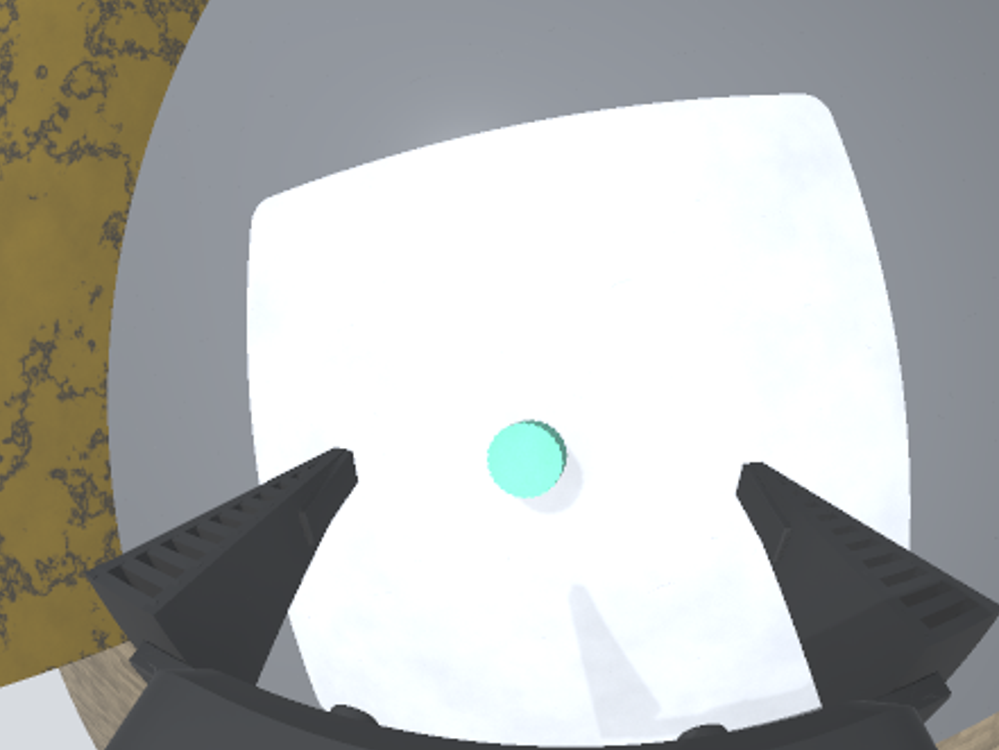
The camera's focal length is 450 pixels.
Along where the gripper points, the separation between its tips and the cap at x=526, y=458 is 90 mm.
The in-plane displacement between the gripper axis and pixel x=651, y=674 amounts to 56 mm right and 182 mm down.
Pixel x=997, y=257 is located 333 mm from the end effector's fingertips.
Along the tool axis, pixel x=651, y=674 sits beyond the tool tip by 49 mm.
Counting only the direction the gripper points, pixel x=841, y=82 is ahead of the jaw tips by 175 mm.
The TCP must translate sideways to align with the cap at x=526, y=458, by 13 mm left.
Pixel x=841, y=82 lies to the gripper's right.
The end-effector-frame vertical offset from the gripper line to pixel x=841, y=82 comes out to 165 mm up.
